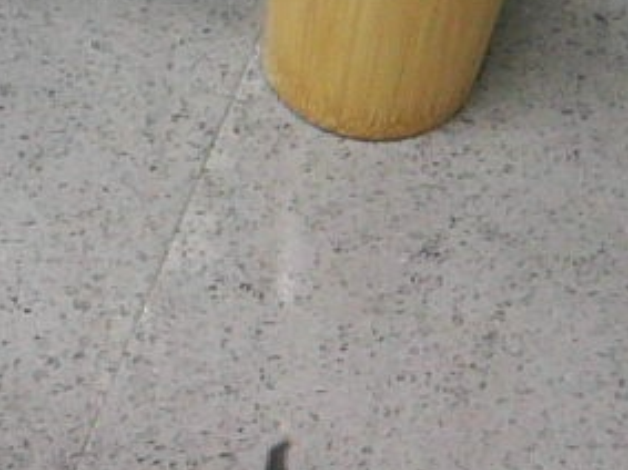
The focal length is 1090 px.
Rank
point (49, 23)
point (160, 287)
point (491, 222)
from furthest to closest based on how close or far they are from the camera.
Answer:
point (49, 23)
point (491, 222)
point (160, 287)

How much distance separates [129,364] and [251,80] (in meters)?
0.125

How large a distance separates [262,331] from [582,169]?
0.132 metres

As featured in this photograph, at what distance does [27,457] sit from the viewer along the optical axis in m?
0.312

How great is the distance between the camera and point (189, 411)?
32.6 centimetres

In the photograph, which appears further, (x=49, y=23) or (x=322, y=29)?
(x=49, y=23)

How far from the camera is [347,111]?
38.1 centimetres

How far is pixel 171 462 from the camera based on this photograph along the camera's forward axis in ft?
1.035

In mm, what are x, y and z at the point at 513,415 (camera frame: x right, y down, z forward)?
(60, 55, 335)

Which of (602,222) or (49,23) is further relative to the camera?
(49,23)

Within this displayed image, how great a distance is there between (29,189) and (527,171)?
0.173m

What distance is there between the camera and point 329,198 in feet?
1.234

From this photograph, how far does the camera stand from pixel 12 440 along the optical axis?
314mm

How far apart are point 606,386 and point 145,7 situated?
0.219m

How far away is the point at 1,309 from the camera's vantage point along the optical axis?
339 mm

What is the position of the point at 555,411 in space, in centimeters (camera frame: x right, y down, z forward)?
(7.3, 5.4, 33.7)

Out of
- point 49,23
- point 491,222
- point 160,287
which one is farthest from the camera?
point 49,23

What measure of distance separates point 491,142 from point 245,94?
90 mm

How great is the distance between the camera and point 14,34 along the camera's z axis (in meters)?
0.408

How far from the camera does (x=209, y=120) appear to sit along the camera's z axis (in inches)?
15.42

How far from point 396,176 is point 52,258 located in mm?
122

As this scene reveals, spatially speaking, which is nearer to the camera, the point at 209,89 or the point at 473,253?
the point at 473,253

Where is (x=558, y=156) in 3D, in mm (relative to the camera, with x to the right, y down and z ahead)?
(86, -28, 396)
